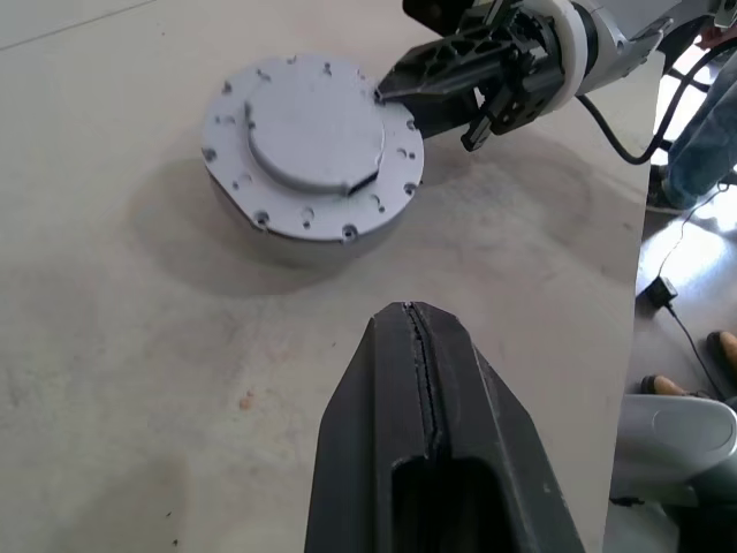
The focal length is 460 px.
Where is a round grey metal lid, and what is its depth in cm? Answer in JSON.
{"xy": [318, 161], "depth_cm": 17.9}
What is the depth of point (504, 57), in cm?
21.2
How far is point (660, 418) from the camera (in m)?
0.371
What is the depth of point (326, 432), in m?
0.065
